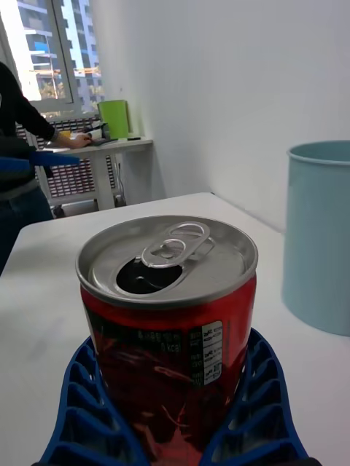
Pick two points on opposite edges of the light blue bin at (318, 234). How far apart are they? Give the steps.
Actual size ≈ 25.7 cm
Edge pixels: (316, 143), (316, 328)
Size in the image = 328 - 143 = 185 px
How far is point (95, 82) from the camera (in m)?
3.218
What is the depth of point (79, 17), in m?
2.918
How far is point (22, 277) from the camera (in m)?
0.570
